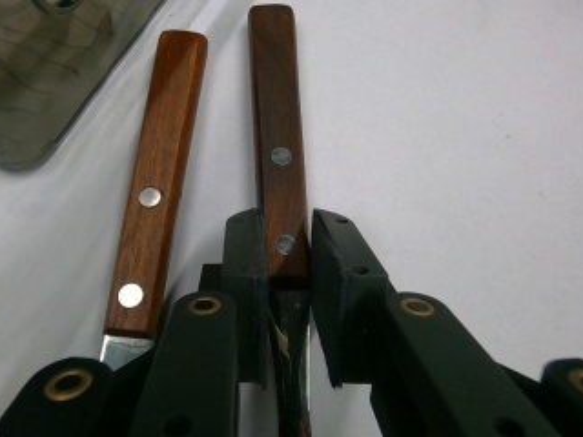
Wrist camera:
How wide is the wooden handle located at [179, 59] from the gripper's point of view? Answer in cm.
Just about 1.4 cm.
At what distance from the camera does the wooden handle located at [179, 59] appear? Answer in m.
It's roughly 0.126 m from the lens.
